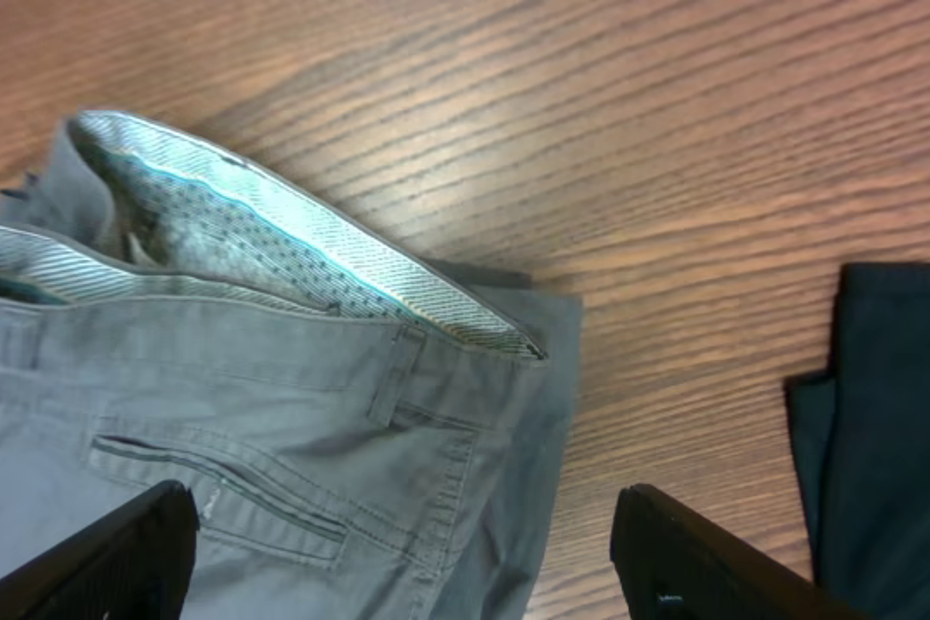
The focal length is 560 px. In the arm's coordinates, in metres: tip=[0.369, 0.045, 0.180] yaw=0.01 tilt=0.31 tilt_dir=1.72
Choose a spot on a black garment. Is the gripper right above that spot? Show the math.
Black garment: pixel (874, 407)
Spot straight below the gripper: (421, 334)
Offset right in the image ≈ 0.214 m
Offset up in the image ≈ -0.032 m
Image right, in the arm's axes = (cos(yaw), sin(yaw)) = (cos(0.01), sin(0.01)) = (1.000, 0.010)
Image up, in the arm's axes = (-sin(yaw), cos(yaw)) = (-0.010, 1.000)
Move = offset right · image right + offset up · image up = 0.214 · (1.000, 0.010) + (-0.032) · (-0.010, 1.000) = (0.214, -0.030) m
Target = tip + move = (0.369, 0.045) + (0.214, -0.030) = (0.583, 0.015) m
Distance to move = √(0.214² + (-0.030)²) = 0.216 m
Lined up (within 0.02 m)? 0.216 ≥ 0.02, so no
